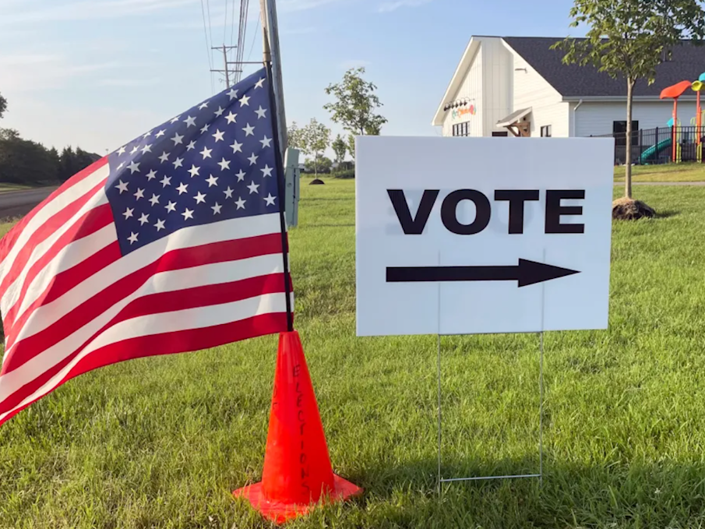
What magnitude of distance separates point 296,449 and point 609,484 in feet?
4.52

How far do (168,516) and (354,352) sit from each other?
2244 mm

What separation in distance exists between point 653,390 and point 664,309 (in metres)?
1.90

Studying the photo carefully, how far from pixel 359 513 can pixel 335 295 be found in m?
4.26

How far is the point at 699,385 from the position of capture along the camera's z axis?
3.62 meters

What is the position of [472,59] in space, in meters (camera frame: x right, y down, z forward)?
(7.32, -12.50, 37.09)

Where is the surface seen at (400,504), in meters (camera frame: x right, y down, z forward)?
(0.21, 1.04, 2.62)

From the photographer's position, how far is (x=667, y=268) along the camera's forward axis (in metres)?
6.72

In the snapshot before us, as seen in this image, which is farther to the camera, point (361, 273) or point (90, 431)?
point (90, 431)

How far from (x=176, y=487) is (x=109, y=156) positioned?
1.56 metres

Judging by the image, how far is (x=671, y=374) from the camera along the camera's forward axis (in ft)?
12.5

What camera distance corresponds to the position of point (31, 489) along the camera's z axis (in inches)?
115

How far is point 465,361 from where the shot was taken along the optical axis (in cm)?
429

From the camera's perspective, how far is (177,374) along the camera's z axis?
4.35 metres

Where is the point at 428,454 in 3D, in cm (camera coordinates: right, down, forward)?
(38, 95, 305)

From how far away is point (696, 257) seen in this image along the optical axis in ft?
23.8

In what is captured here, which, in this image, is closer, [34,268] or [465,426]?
[34,268]

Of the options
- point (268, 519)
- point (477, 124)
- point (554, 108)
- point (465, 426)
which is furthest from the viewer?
point (477, 124)

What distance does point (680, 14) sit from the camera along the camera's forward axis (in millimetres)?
10895

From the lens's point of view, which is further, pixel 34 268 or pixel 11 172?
pixel 11 172

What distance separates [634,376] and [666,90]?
25.5 m

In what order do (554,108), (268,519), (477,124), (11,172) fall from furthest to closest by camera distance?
1. (11,172)
2. (477,124)
3. (554,108)
4. (268,519)

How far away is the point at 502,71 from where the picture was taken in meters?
35.1
